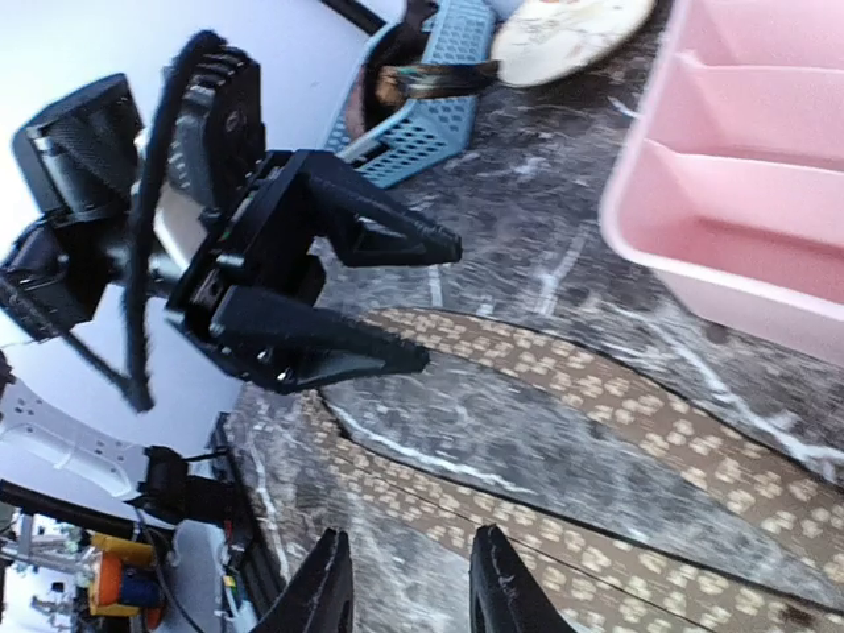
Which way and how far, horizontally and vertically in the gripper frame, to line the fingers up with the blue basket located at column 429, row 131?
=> Aligning the claw with the blue basket located at column 429, row 131 in the end effector's frame takes 0.018 m right and 0.072 m up.
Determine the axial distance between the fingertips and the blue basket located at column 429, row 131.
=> 0.400 m in the pointing direction.
